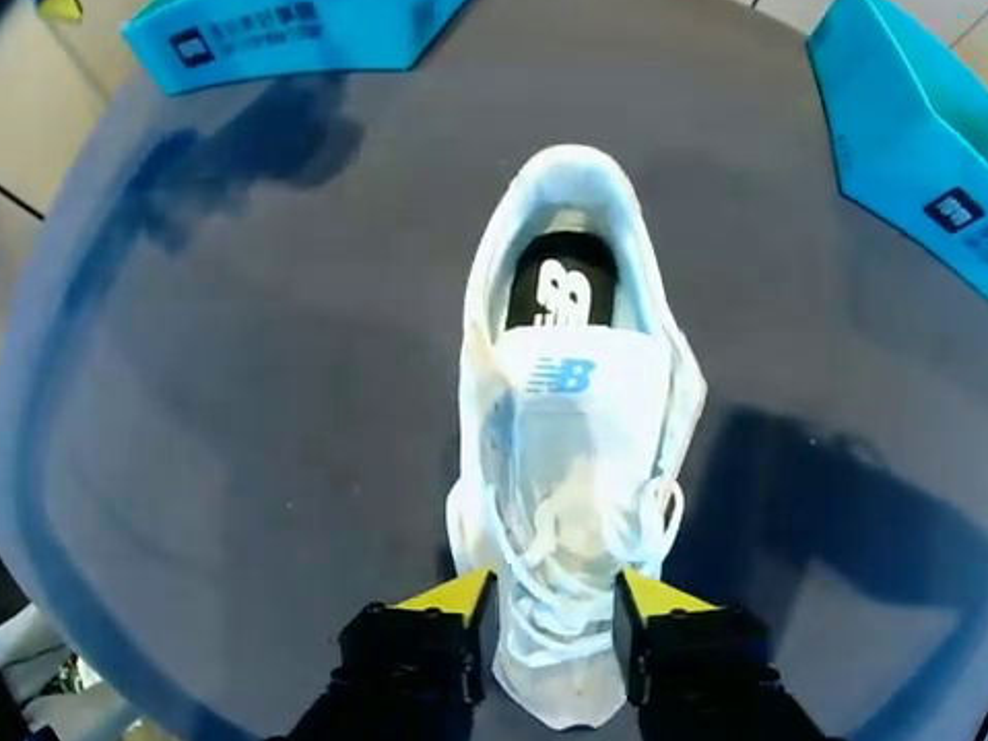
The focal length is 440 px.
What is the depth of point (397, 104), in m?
0.273
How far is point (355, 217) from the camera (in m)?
0.259
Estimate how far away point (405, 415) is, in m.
0.248
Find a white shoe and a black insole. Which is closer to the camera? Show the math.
White shoe: at (580, 378), depth ~ 14.6 cm
Black insole: at (566, 275), depth ~ 18.6 cm
Depths: 14.6 < 18.6
Answer: white shoe
